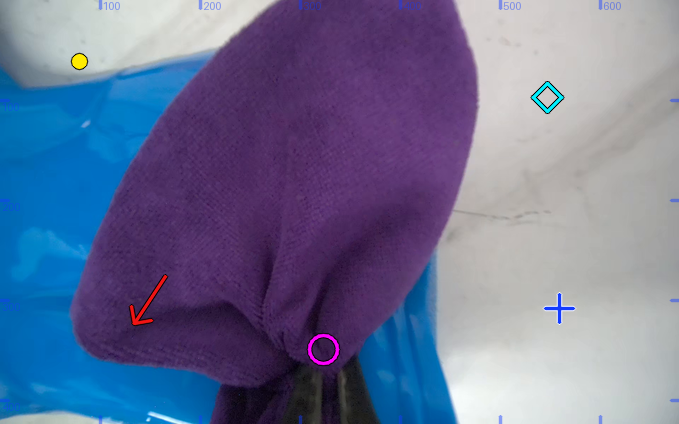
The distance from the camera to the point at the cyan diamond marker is 0.096 m.
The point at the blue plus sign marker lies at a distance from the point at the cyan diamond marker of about 0.084 m.
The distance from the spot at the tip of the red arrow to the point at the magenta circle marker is 0.061 m.
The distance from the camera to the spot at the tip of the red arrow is 0.076 m.
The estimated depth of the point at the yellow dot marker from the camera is 0.113 m.
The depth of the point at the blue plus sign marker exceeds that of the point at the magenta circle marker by 0.031 m.
